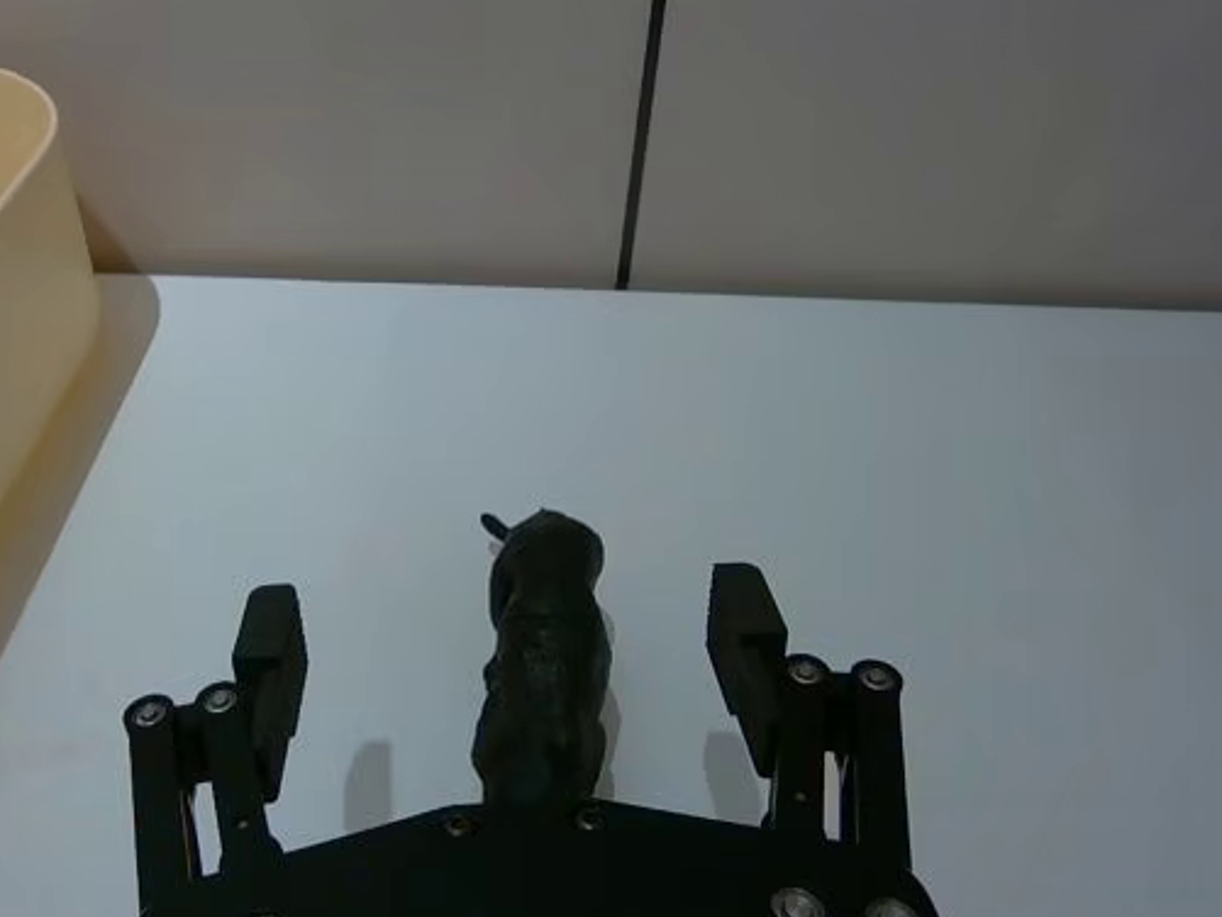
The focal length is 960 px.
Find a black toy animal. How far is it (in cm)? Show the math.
Location: (550, 657)
Edge pixels: (491, 657), (610, 664)
Apparent span = √((610 - 491)² + (664 - 657)²) = 119 px
True span ≈ 2.4 cm
Distance = focal length × true span / apparent span = 960 × 2.4 / 119 = 19.4 cm
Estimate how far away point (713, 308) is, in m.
0.342
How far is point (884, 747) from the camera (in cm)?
14.0
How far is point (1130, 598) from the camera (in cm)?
26.3
